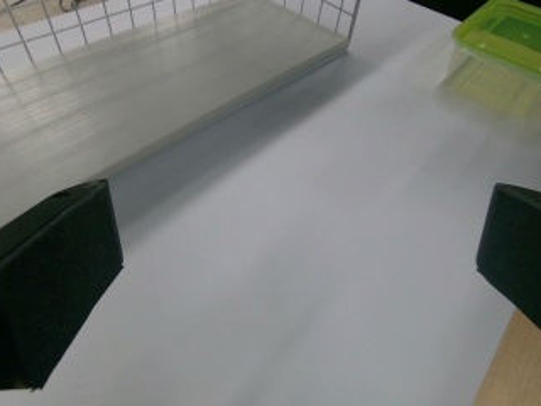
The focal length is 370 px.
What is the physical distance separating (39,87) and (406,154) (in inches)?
11.99

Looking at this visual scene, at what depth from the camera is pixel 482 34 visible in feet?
1.252

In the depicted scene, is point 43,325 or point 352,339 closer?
point 43,325

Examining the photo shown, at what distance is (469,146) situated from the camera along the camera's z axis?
1.047ft

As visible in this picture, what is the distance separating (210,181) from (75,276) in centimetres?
19.5

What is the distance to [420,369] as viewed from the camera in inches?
7.69

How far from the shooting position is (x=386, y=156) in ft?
0.986

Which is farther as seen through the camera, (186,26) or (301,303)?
(186,26)

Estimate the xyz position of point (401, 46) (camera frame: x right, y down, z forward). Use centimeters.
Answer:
(15.2, -18.1, 42.2)

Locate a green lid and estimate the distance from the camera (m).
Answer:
(526,44), 0.396 m

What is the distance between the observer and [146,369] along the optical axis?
0.603ft

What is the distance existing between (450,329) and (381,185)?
0.368 feet

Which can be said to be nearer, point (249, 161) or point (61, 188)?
point (61, 188)

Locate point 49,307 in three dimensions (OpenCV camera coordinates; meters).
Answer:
(-0.040, 0.019, 0.066)

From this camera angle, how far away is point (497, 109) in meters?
0.360

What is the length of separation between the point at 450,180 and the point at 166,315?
234 millimetres

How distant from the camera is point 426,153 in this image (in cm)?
30.8

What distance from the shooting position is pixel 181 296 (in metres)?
0.210
